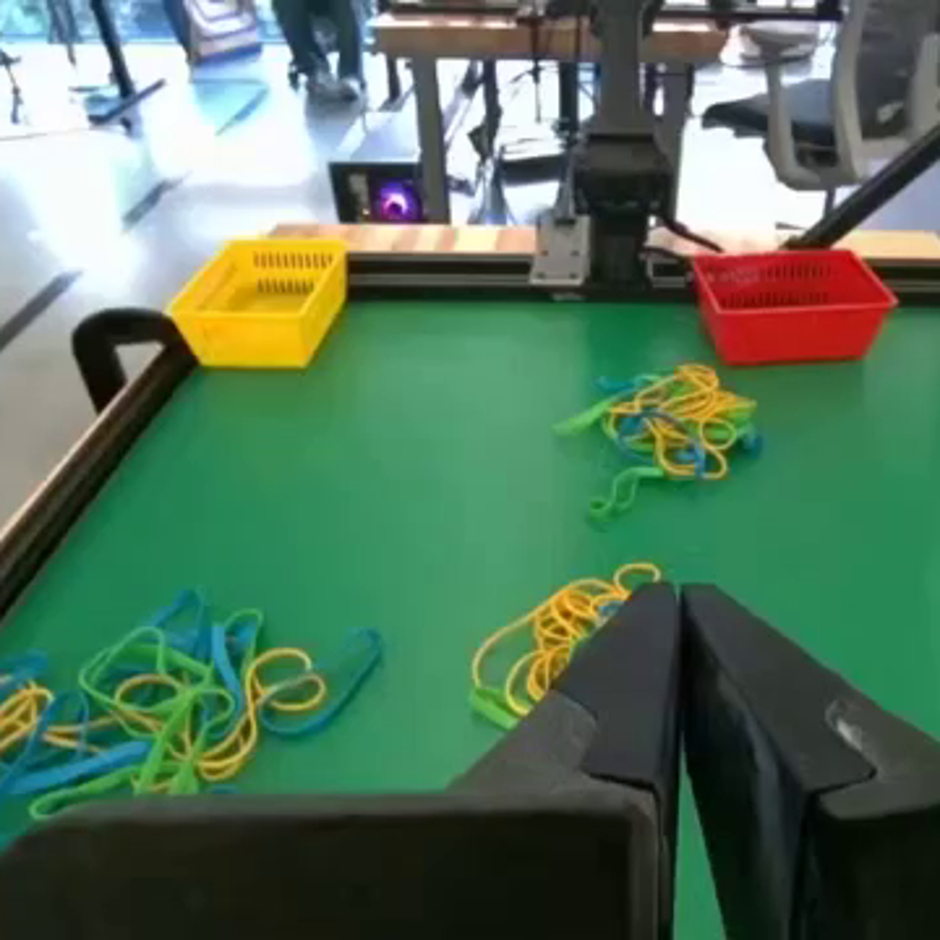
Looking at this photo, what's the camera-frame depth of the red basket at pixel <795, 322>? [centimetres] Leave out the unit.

68.2

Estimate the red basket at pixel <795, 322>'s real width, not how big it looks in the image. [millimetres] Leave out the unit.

155

